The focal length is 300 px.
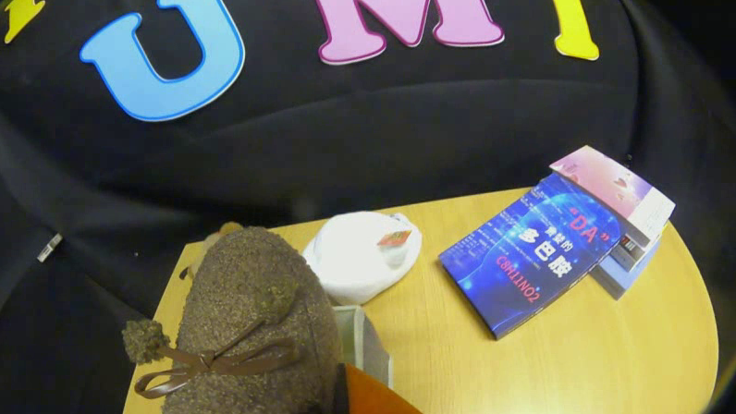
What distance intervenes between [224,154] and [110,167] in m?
0.331

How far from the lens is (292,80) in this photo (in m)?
0.507

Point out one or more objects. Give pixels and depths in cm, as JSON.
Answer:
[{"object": "brown fuzzy shoe", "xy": [252, 336], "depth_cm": 10.2}, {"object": "storage box", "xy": [368, 347], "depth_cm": 25.9}, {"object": "table", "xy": [561, 383], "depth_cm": 27.2}]

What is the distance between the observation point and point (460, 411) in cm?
28.0

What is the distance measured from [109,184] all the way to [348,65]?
0.675 meters

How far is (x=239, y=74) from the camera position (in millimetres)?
481

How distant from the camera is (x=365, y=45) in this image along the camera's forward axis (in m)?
0.476

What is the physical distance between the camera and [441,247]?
0.526m

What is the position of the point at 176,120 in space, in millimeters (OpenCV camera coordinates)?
(-386, -224, 519)

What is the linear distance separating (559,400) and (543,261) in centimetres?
22.4

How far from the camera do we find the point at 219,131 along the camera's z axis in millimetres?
554

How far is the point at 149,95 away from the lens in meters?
0.464

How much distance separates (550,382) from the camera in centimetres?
27.9

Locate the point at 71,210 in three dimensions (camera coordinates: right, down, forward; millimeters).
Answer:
(-853, -34, 569)

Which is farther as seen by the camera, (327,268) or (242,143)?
(242,143)

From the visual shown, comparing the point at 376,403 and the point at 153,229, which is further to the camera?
the point at 153,229

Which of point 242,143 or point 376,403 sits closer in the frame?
point 376,403

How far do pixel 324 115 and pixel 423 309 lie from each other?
0.434 meters
